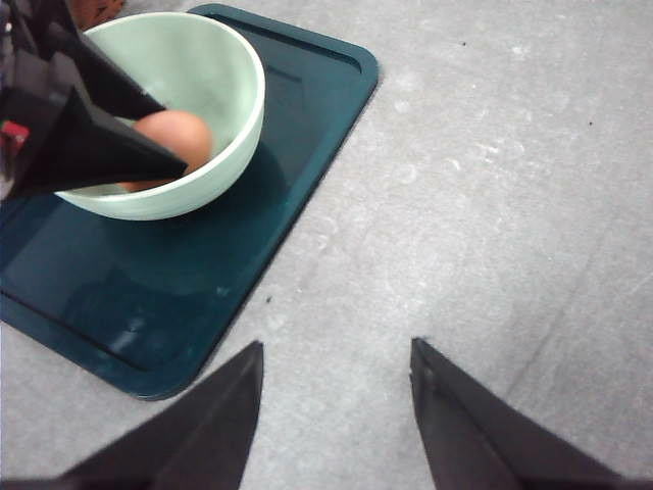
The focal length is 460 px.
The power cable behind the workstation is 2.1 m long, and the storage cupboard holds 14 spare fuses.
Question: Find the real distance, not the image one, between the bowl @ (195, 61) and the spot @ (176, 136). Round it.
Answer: 6 cm

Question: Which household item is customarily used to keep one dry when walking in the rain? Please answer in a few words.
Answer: An umbrella

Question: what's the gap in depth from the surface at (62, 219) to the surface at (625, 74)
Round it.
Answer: 5 cm

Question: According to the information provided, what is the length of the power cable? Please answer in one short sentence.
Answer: The power cable is 2.1 m long.

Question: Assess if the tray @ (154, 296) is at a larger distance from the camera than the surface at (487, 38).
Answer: Nope

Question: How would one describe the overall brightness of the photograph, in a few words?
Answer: Bright and evenly lit

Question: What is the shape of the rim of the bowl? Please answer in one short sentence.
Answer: The rim of the bowl is round.

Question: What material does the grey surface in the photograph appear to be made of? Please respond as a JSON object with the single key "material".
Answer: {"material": "concrete or stone"}

